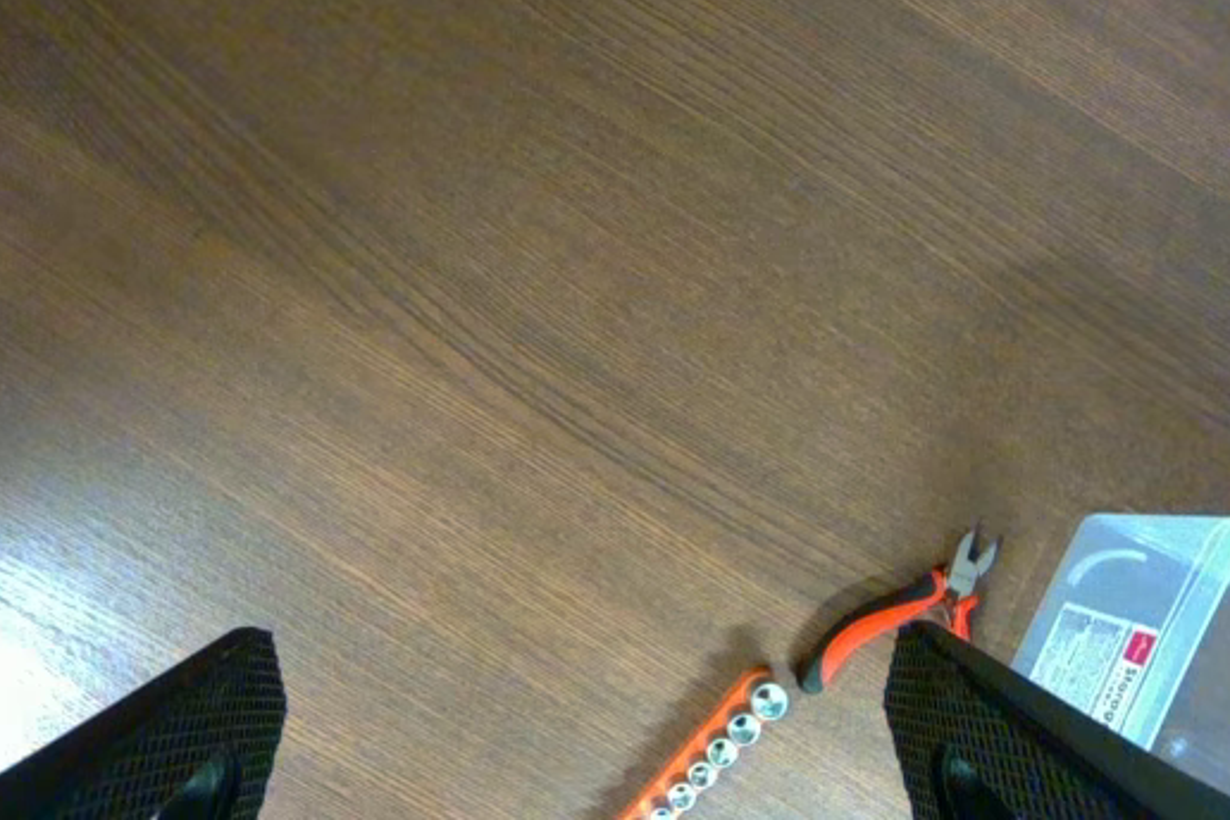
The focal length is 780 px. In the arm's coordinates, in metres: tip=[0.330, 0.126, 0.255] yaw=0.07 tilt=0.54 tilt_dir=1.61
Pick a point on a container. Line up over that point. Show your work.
Container: at (1190, 630)
Spot straight below the gripper: (577, 512)
Error right in the image: about 0.214 m
Error up in the image: about -0.033 m
Image right, in the arm's axes = (cos(yaw), sin(yaw)) = (cos(0.07), sin(0.07)) = (0.998, 0.070)
Image up, in the arm's axes = (-sin(yaw), cos(yaw)) = (-0.070, 0.998)
Move = error right * image right + error up * image up = 0.214 * (0.998, 0.070) + (-0.033) * (-0.070, 0.998) = (0.216, -0.018) m
New position = tip + move = (0.330, 0.126) + (0.216, -0.018) = (0.546, 0.108) m
Distance to move = sqrt(0.216^2 + (-0.018)^2) = 0.217 m
Lined up before moving (within 0.02 m)? 0.217 >= 0.02, so no
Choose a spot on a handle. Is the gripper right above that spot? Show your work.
Handle: at (878, 616)
Spot straight below the gripper: (577, 512)
Error right in the image: about 0.138 m
Error up in the image: about -0.046 m
Image right, in the arm's axes = (cos(yaw), sin(yaw)) = (cos(0.07), sin(0.07)) = (0.998, 0.070)
Image up, in the arm's axes = (-sin(yaw), cos(yaw)) = (-0.070, 0.998)
Move = error right * image right + error up * image up = 0.138 * (0.998, 0.070) + (-0.046) * (-0.070, 0.998) = (0.141, -0.036) m
New position = tip + move = (0.330, 0.126) + (0.141, -0.036) = (0.471, 0.090) m
Distance to move = sqrt(0.141^2 + (-0.036)^2) = 0.146 m
Lined up (within 0.02 m)? 0.146 >= 0.02, so no
